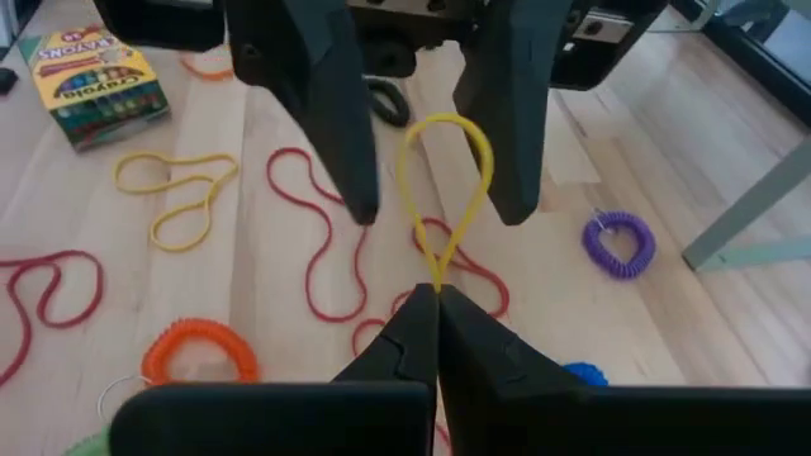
<question>Suppose the arm on whichever side of the frame is closer handles the red strip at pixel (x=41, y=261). Is that the left-side arm?</question>
<answer>Yes.</answer>
<question>After the wrist spins the camera half a turn around its viewing axis, where would the purple coil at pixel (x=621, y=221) be relative to the red strip: right or left?</question>
<answer>Left.</answer>
<question>A vertical line starts at the photo's centre and slides sideways. To cross the purple coil before reaching a side edge, which way should it slide, right or left?</question>
<answer>Right.</answer>
